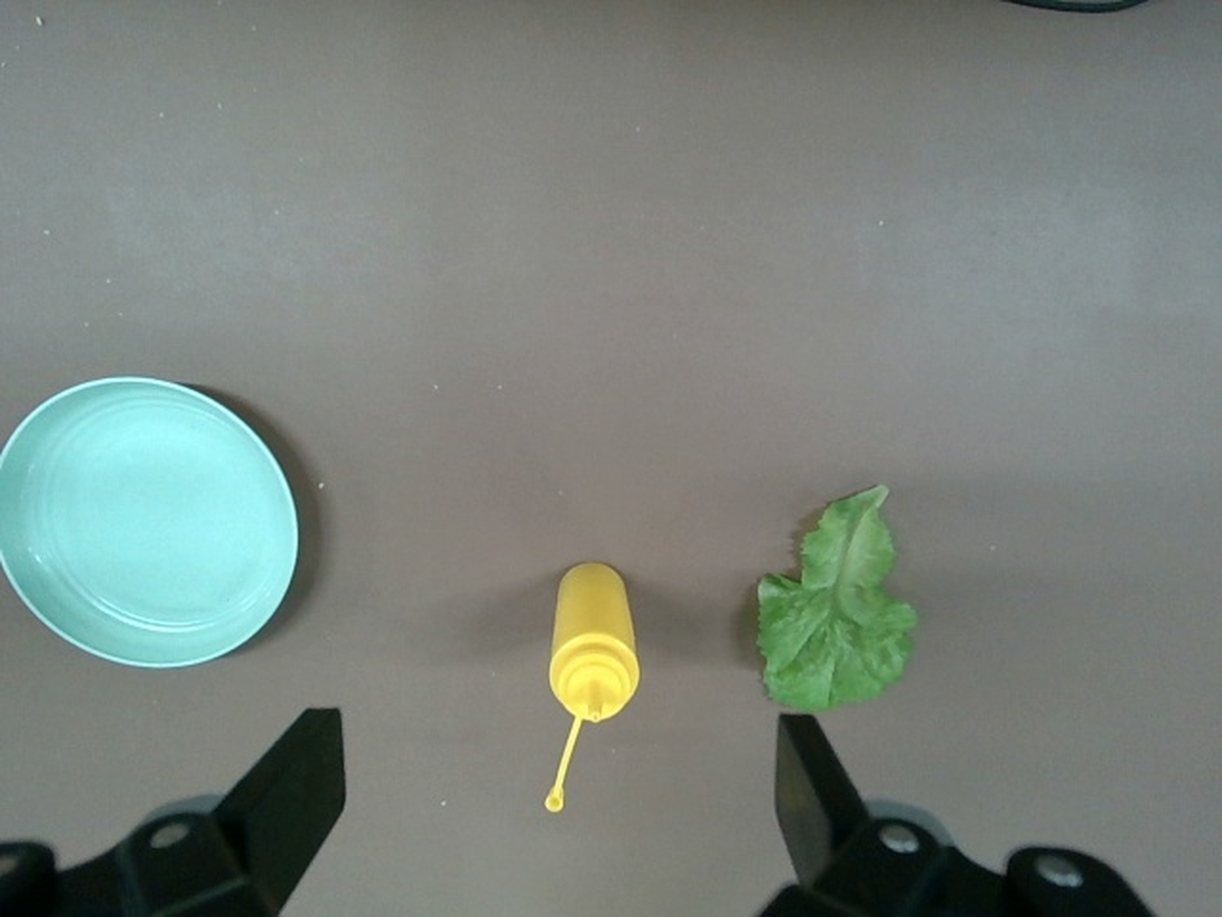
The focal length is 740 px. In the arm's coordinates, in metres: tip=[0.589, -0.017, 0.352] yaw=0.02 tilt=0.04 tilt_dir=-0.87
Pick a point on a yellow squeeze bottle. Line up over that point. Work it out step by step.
Yellow squeeze bottle: at (596, 669)
Where the gripper would land: (583, 474)
Offset right in the image ≈ 0.006 m
Offset up in the image ≈ -0.078 m
Image right, in the arm's axes = (cos(yaw), sin(yaw)) = (cos(0.02), sin(0.02)) = (1.000, 0.020)
Image up, in the arm's axes = (-sin(yaw), cos(yaw)) = (-0.020, 1.000)
Move = offset right × image right + offset up × image up = 0.006 × (1.000, 0.020) + (-0.078) × (-0.020, 1.000) = (0.008, -0.078) m
Goal = tip + move = (0.589, -0.017) + (0.008, -0.078) = (0.597, -0.095) m
Distance to move = √(0.008² + (-0.078)²) = 0.078 m
Lined up before moving (within 0.02 m)? 0.078 ≥ 0.02, so no
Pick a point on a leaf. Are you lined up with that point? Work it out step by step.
Leaf: at (833, 631)
Where the gripper would land: (583, 474)
Offset right in the image ≈ 0.177 m
Offset up in the image ≈ -0.117 m
Image right, in the arm's axes = (cos(yaw), sin(yaw)) = (cos(0.02), sin(0.02)) = (1.000, 0.020)
Image up, in the arm's axes = (-sin(yaw), cos(yaw)) = (-0.020, 1.000)
Move = offset right × image right + offset up × image up = 0.177 × (1.000, 0.020) + (-0.117) × (-0.020, 1.000) = (0.179, -0.113) m
Goal = tip + move = (0.589, -0.017) + (0.179, -0.113) = (0.768, -0.130) m
Distance to move = √(0.179² + (-0.113)²) = 0.212 m
Lined up (within 0.02 m)? 0.212 ≥ 0.02, so no
